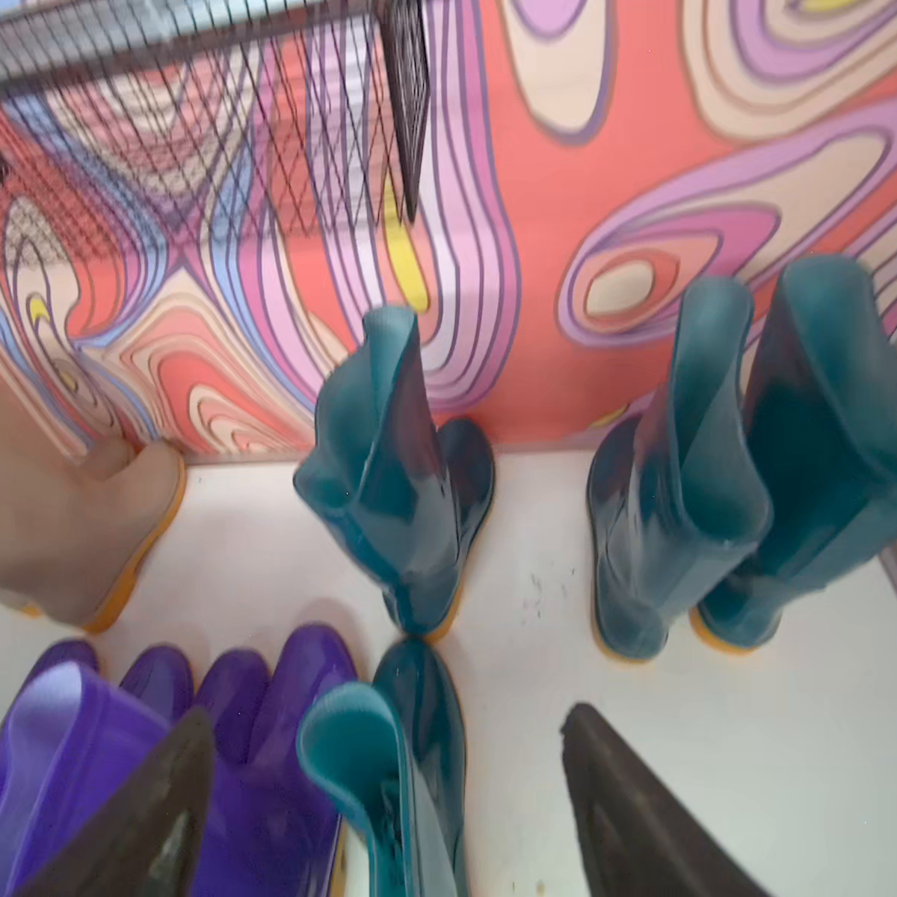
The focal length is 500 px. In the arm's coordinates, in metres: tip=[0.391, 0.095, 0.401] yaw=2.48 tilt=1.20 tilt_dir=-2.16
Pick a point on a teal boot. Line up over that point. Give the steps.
Teal boot: pixel (858, 453)
Spot straight below the gripper: (483, 883)
Error right in the image ≈ 0.207 m
Error up in the image ≈ 0.137 m
Image right, in the arm's axes = (cos(yaw), sin(yaw)) = (cos(2.48), sin(2.48)) = (-0.789, 0.614)
Image up, in the arm's axes = (-sin(yaw), cos(yaw)) = (-0.614, -0.789)
Move = error right × image right + error up × image up = 0.207 × (-0.789, 0.614) + 0.137 × (-0.614, -0.789) = (-0.247, 0.019) m
New position = tip + move = (0.391, 0.095) + (-0.247, 0.019) = (0.144, 0.114) m
Length of the move = √((-0.247)² + 0.019²) = 0.248 m
Lined up already (within 0.02 m)? 0.248 ≥ 0.02, so no
